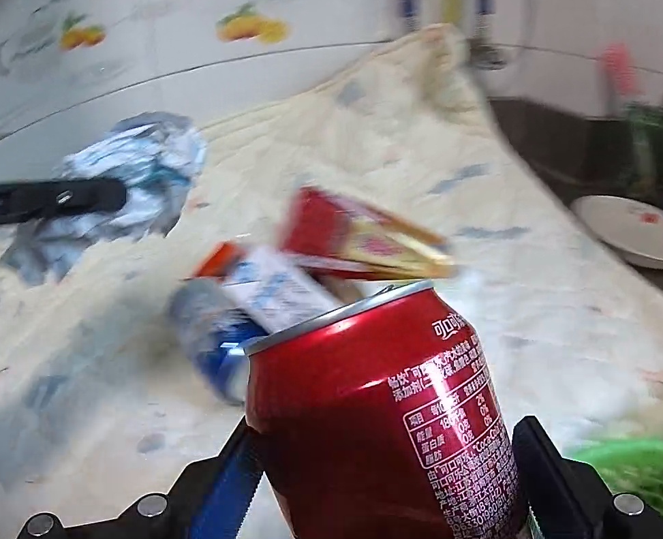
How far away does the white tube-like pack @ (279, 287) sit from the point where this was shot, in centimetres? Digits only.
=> 28.3
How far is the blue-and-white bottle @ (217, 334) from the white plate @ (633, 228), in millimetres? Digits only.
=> 541
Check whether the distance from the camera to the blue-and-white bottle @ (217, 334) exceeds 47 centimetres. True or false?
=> False.
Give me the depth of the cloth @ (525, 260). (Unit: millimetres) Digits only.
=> 419
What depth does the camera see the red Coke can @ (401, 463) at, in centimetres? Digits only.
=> 7.5
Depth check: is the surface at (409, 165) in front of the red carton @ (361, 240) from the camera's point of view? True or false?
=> False.
